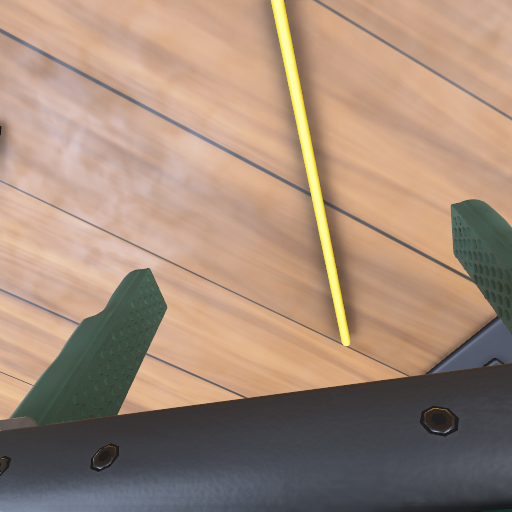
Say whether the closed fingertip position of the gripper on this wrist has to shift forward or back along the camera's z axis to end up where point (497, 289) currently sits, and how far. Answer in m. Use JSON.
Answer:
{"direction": "back", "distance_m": 0.045}

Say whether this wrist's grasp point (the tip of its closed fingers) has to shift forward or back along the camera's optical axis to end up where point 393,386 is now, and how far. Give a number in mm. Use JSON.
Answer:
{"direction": "back", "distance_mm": 91}

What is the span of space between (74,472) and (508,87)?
0.340 m

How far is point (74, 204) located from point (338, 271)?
0.245m

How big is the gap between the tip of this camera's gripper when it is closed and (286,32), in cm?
19.0

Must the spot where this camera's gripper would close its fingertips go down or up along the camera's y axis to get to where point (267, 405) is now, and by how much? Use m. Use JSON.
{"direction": "down", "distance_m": 0.022}

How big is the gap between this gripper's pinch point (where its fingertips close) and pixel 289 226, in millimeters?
202

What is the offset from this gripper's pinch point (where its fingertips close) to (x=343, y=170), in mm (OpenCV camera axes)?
(56, -70, 173)

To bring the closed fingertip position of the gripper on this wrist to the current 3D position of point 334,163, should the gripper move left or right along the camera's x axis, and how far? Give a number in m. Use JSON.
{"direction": "right", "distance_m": 0.048}

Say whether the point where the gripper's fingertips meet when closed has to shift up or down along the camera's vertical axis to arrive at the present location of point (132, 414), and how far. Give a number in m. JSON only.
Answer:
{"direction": "down", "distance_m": 0.026}

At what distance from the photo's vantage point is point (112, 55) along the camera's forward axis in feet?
0.989

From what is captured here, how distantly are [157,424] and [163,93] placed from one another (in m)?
0.292

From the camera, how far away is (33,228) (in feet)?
1.240

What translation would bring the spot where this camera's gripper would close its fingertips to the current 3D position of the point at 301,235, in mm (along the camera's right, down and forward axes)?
(25, -20, 203)

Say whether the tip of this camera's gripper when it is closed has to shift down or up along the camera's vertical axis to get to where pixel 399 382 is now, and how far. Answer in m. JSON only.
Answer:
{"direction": "down", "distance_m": 0.017}

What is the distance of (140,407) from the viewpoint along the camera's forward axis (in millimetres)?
478

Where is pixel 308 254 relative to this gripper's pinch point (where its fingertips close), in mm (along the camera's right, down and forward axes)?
(32, -3, 211)

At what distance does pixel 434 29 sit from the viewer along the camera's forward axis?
0.899ft

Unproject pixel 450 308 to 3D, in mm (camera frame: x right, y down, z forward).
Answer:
(180, 49, 374)

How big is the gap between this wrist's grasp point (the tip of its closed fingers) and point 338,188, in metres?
0.196
